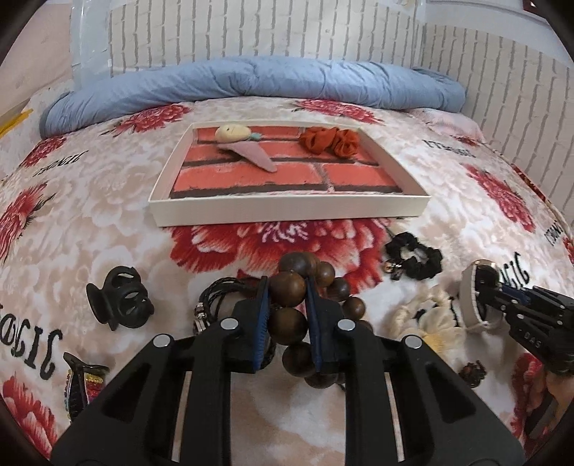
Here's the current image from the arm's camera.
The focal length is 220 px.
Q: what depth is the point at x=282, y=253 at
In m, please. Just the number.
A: 0.203
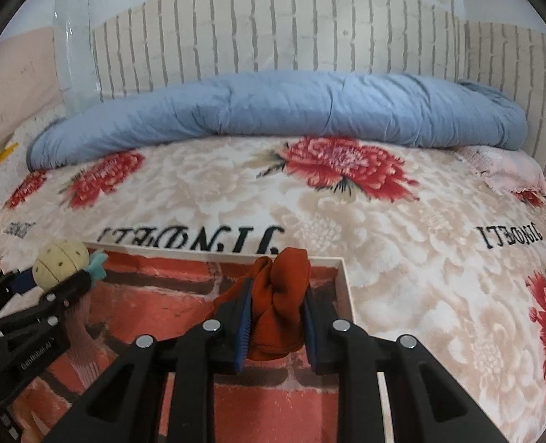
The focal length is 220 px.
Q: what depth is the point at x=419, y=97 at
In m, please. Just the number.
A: 0.435
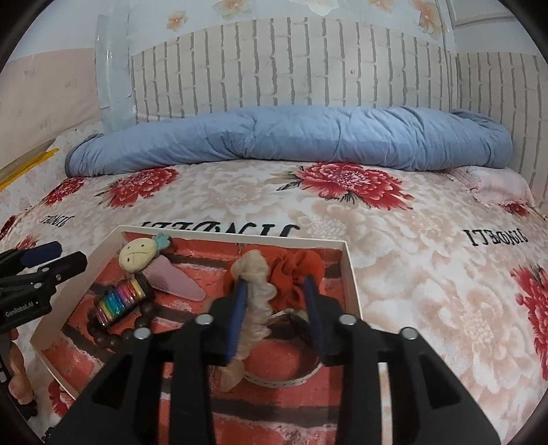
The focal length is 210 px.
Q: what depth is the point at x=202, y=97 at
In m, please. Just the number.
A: 0.870
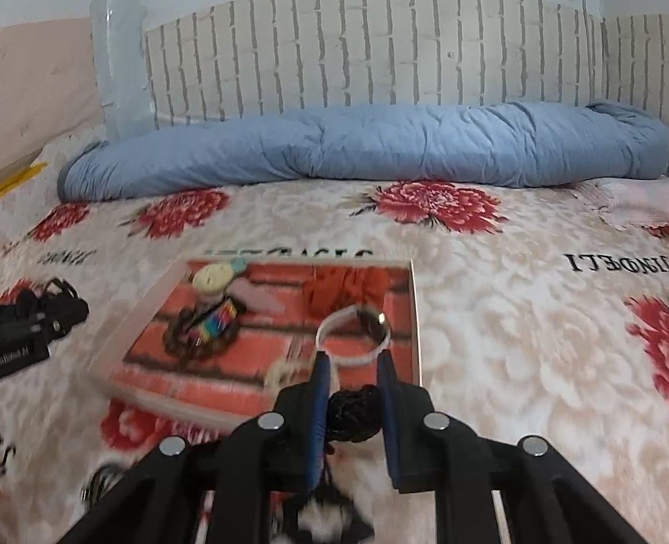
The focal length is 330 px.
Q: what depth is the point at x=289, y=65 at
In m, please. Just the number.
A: 0.987
